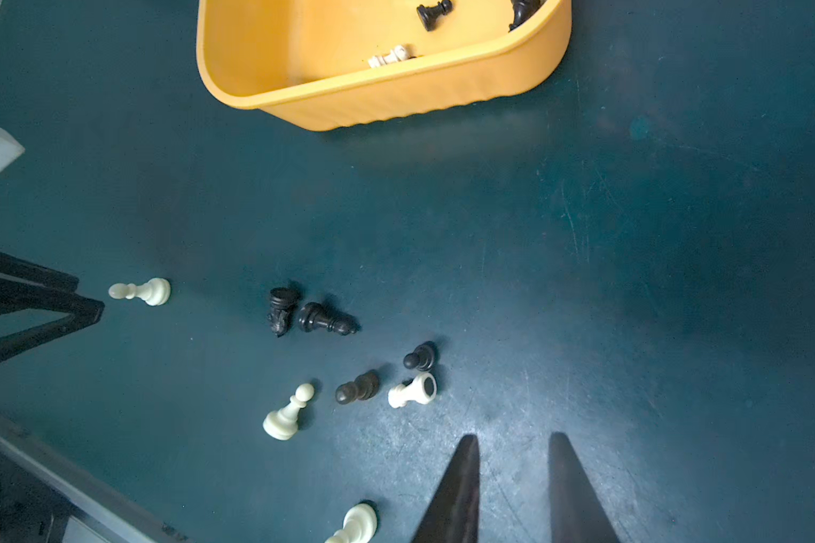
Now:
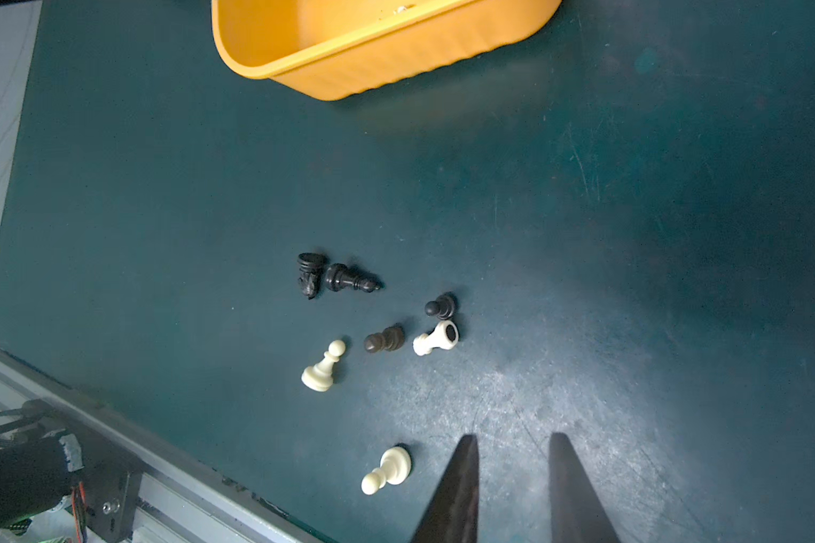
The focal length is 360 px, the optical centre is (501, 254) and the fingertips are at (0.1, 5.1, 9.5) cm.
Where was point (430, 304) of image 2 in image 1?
[409, 356]
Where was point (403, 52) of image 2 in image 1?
[399, 96]
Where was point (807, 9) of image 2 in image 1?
[793, 97]
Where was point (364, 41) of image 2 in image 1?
[360, 85]
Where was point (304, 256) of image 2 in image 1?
[277, 291]
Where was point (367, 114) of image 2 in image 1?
[355, 148]
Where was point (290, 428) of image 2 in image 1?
[245, 476]
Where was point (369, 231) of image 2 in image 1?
[349, 271]
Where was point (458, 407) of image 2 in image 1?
[431, 464]
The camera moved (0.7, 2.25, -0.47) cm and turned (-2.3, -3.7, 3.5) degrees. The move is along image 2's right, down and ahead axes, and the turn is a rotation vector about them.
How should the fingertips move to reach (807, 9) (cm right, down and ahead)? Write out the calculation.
Same point in image 1: (793, 97)
Lens distortion: small, but non-square pixels can throw off triangulation
Depth by eye ≈ 19.5 cm
Right of the camera ≈ 16.6 cm
Down from the camera ≈ -12.4 cm
From the fingertips = (right, down, depth) - fingertips = (16.6, -12.4, 19.5) - (0.1, 5.1, 9.5) = (16.5, -17.5, 10.0) cm
If I closed now, would that point be between the fingertips? no
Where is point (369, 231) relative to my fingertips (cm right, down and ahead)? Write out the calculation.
Same point in image 1: (349, 271)
Lens distortion: small, but non-square pixels can throw off triangulation
Depth by eye ≈ 27.7 cm
Right of the camera ≈ -10.2 cm
Down from the camera ≈ -1.6 cm
From the fingertips = (right, down, depth) - fingertips = (-10.2, -1.6, 27.7) - (0.1, 5.1, 9.5) = (-10.3, -6.7, 18.2) cm
If I closed now, would that point be between the fingertips? no
